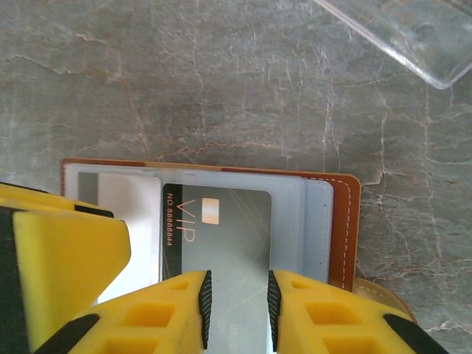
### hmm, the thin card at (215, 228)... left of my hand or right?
It's left for the thin card at (215, 228).

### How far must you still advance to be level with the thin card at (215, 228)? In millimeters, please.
Roughly 34 millimeters.

